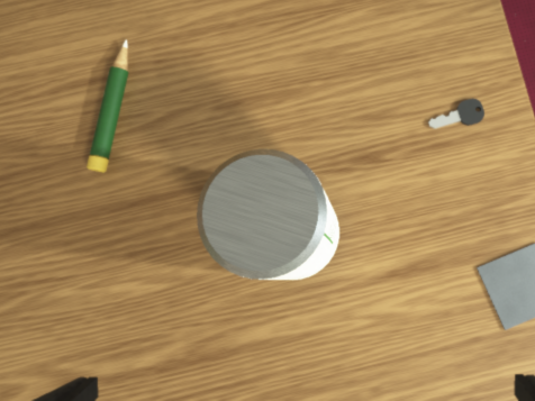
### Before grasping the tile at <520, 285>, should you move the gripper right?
Yes

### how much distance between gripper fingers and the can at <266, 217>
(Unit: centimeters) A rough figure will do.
15 cm

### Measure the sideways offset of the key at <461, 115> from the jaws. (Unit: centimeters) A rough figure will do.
9 cm to the right

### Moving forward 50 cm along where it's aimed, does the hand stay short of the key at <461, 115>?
No

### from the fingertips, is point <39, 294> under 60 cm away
Yes

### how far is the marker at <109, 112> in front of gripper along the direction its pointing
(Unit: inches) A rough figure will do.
11 in

